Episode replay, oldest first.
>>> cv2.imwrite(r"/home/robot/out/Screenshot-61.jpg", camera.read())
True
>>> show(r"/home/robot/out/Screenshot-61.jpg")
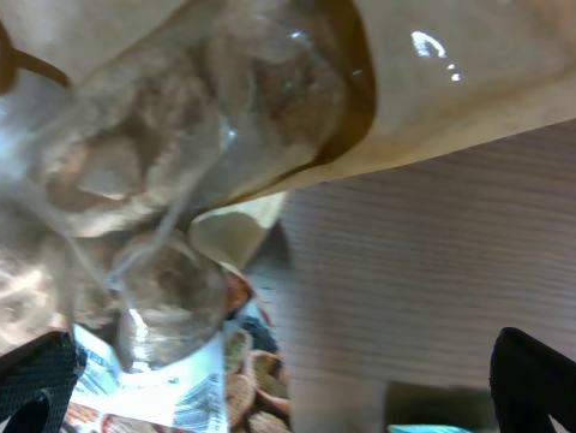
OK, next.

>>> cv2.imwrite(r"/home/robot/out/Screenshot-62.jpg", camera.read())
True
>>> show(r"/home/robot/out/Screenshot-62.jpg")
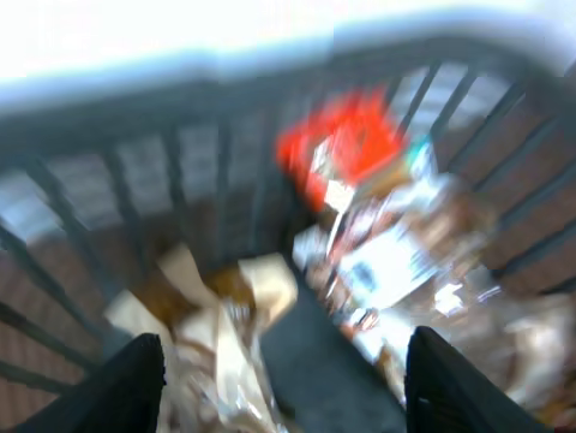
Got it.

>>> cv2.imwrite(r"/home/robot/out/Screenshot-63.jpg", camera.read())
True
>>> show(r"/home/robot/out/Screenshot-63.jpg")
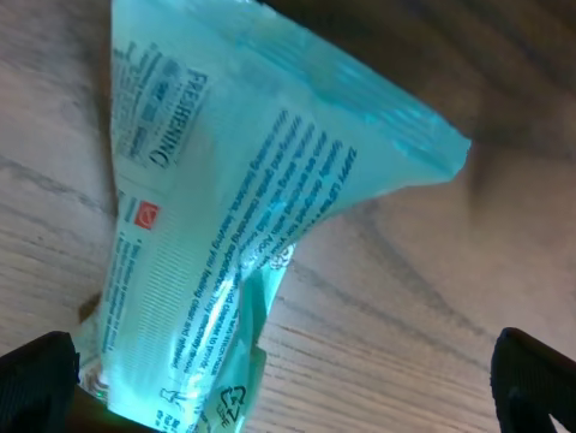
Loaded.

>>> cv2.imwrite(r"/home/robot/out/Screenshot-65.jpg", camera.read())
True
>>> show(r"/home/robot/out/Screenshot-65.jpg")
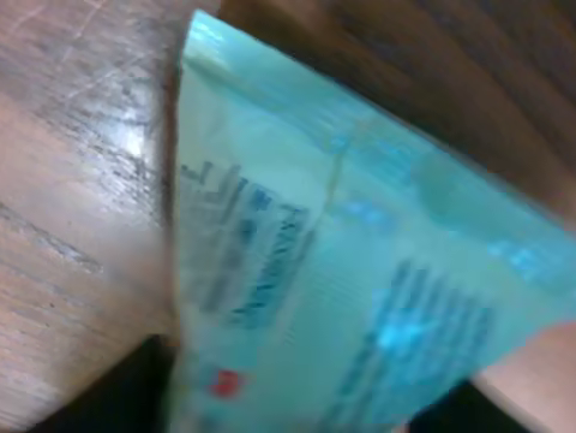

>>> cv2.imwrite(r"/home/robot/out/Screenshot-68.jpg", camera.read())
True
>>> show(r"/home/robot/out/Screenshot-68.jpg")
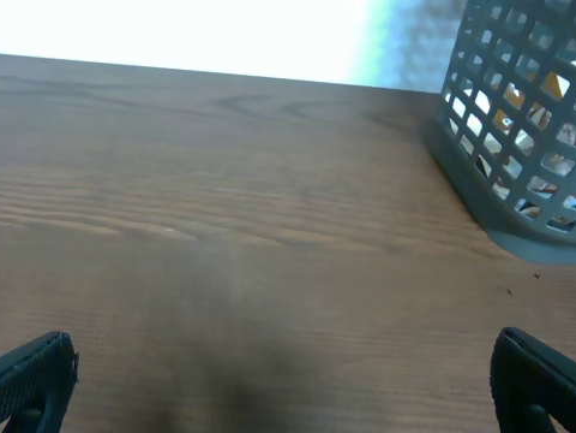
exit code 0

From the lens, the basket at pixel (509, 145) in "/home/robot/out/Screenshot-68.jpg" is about 12.8 inches away.
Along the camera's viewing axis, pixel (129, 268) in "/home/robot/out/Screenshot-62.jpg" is 12.1 inches out.
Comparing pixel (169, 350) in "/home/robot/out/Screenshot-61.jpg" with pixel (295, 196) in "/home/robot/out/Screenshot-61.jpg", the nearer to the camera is pixel (169, 350) in "/home/robot/out/Screenshot-61.jpg".
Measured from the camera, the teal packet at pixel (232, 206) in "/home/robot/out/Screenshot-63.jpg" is 2.7 inches away.
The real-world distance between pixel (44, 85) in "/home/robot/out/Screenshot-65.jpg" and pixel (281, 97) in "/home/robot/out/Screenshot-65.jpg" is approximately 1.9 inches.
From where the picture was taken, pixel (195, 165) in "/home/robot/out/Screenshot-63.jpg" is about 2.7 inches away.
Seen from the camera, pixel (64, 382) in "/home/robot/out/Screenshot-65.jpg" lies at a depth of 4.6 inches.
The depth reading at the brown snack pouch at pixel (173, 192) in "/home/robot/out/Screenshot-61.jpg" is 3.6 inches.
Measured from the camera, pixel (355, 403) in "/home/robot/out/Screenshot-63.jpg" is 6.4 inches away.
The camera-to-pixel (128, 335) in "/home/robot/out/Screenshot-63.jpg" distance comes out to 3.2 inches.
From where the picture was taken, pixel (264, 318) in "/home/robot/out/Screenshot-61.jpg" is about 4.6 inches away.
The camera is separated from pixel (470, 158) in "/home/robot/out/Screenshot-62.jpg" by 14.0 inches.
